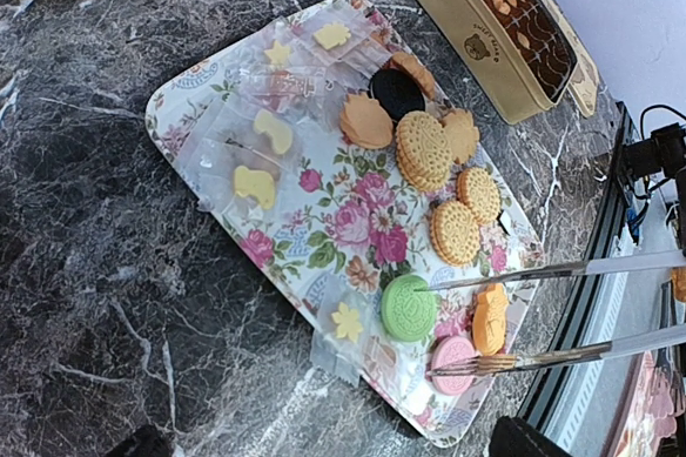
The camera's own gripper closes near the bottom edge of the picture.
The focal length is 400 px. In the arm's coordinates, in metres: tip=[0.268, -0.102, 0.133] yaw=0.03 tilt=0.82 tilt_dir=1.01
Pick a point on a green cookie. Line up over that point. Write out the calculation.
Green cookie: at (408, 310)
Spot straight below the gripper: (214, 388)
Offset right in the image ≈ 0.123 m
Offset up in the image ≈ 0.042 m
Image right, in the arm's axes = (cos(yaw), sin(yaw)) = (cos(0.03), sin(0.03)) = (1.000, 0.030)
Image up, in the arm's axes = (-sin(yaw), cos(yaw)) = (-0.030, 1.000)
Move = offset right × image right + offset up × image up = 0.123 × (1.000, 0.030) + 0.042 × (-0.030, 1.000) = (0.122, 0.046) m
Target = tip + move = (0.268, -0.102) + (0.122, 0.046) = (0.390, -0.056) m
Distance to move = √(0.122² + 0.046²) = 0.130 m
Lined up to begin with (within 0.02 m)? 0.130 ≥ 0.02, so no
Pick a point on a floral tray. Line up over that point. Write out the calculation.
Floral tray: at (350, 222)
Spot straight below the gripper: (214, 388)
Offset right in the image ≈ 0.082 m
Offset up in the image ≈ 0.097 m
Image right, in the arm's axes = (cos(yaw), sin(yaw)) = (cos(0.03), sin(0.03)) = (1.000, 0.030)
Image up, in the arm's axes = (-sin(yaw), cos(yaw)) = (-0.030, 1.000)
Move = offset right × image right + offset up × image up = 0.082 × (1.000, 0.030) + 0.097 × (-0.030, 1.000) = (0.079, 0.099) m
Target = tip + move = (0.268, -0.102) + (0.079, 0.099) = (0.347, -0.003) m
Distance to move = √(0.079² + 0.099²) = 0.127 m
Lined up to begin with (within 0.02 m)? 0.127 ≥ 0.02, so no
